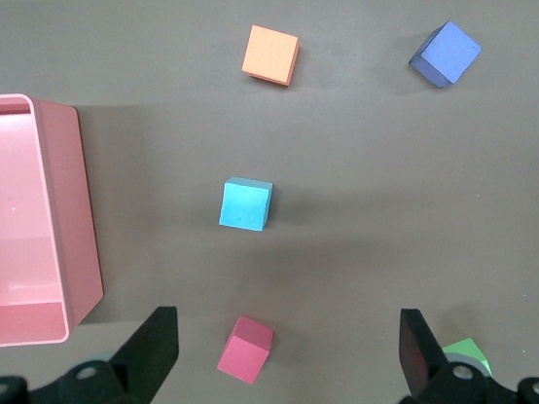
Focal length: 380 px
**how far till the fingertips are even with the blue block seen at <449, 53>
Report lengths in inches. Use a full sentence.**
In the pointing direction, the distance still to close between the jaws and the blue block seen at <449, 53> is 13.6 in.

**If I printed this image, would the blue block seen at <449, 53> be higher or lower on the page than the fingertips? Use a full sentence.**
In the image, the blue block seen at <449, 53> appears higher than the fingertips.

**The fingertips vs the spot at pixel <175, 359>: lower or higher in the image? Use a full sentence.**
The fingertips are higher in the image.

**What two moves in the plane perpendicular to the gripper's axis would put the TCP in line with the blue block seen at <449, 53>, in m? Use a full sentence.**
The alignment correction needed for the blue block seen at <449, 53> in the gripper frame is 0.186 m to the right and 0.192 m up.

